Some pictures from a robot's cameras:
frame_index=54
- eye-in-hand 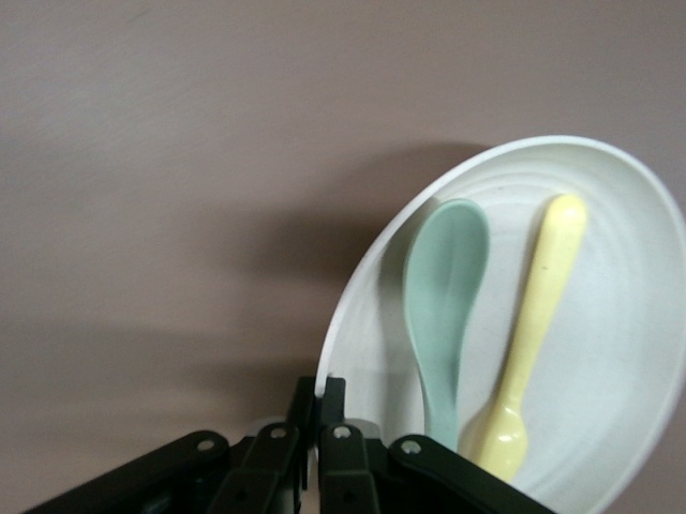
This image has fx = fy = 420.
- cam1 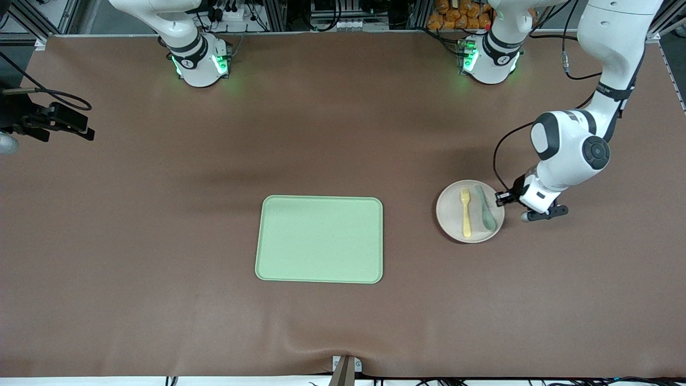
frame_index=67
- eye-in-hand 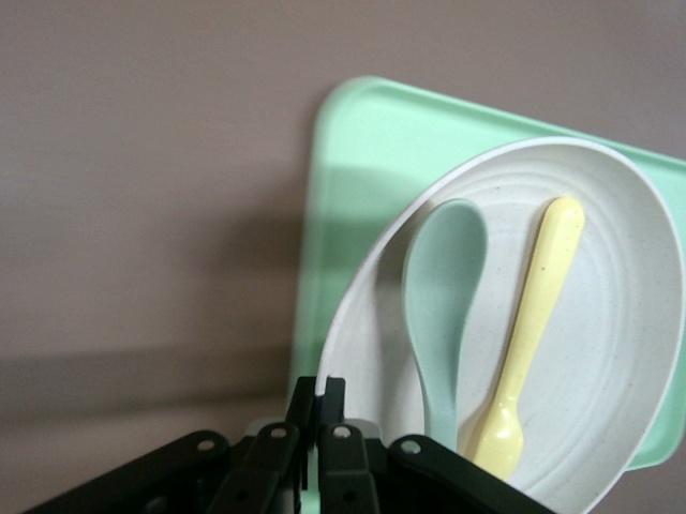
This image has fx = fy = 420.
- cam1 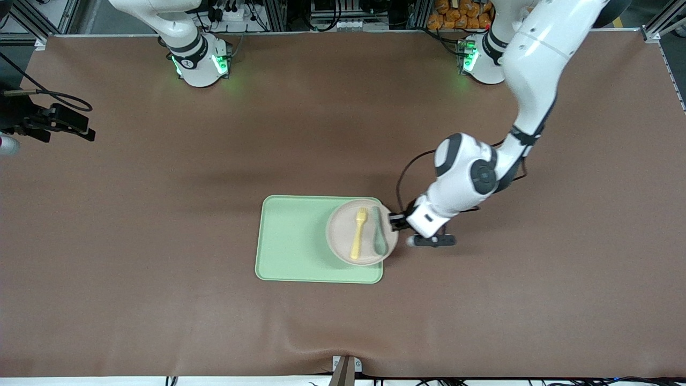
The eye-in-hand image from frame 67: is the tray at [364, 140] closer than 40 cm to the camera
yes
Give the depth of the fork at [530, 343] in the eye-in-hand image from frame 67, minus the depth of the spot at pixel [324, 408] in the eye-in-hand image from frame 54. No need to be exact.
6 cm
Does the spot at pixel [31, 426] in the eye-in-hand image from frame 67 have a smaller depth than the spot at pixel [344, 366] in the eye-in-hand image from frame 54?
no
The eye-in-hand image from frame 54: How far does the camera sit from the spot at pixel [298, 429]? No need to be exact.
12 cm
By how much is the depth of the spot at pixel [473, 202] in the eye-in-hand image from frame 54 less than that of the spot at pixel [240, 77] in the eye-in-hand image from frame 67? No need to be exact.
4 cm
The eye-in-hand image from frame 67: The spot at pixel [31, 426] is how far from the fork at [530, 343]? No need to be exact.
23 cm
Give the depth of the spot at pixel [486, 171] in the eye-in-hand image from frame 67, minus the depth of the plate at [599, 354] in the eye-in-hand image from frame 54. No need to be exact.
-4 cm
